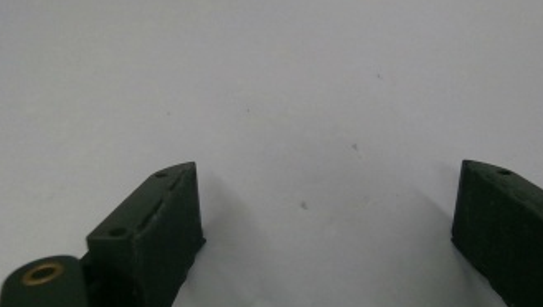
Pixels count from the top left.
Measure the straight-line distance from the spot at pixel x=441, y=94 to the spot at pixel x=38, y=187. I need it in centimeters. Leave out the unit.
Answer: 16.2
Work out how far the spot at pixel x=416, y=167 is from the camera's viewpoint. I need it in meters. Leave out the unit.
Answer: 0.132
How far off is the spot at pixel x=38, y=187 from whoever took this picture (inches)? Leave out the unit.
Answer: 5.5
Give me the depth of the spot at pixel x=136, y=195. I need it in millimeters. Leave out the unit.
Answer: 81
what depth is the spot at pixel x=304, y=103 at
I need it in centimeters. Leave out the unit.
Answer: 14.7
